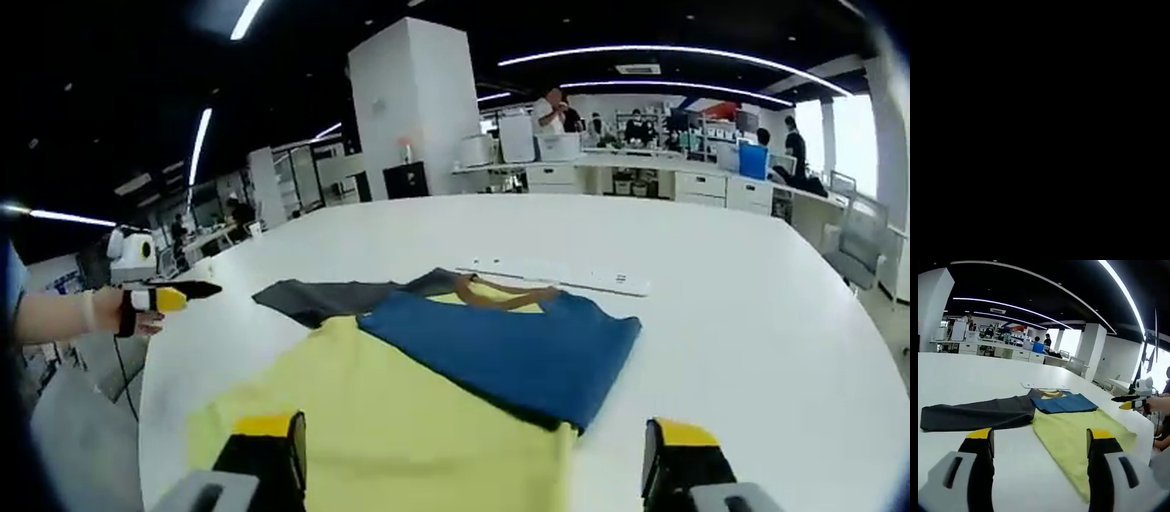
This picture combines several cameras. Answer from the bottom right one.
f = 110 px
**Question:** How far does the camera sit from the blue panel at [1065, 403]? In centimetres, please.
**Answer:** Approximately 43.7 centimetres

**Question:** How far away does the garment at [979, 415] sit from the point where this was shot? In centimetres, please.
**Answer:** Approximately 23.7 centimetres

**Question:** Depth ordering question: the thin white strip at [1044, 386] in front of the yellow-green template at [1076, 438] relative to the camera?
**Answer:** No

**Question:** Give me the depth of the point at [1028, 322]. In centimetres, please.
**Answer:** Approximately 558.3 centimetres

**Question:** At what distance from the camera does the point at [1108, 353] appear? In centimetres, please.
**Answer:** Approximately 435.4 centimetres

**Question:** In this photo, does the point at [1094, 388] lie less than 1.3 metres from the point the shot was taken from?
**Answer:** Yes

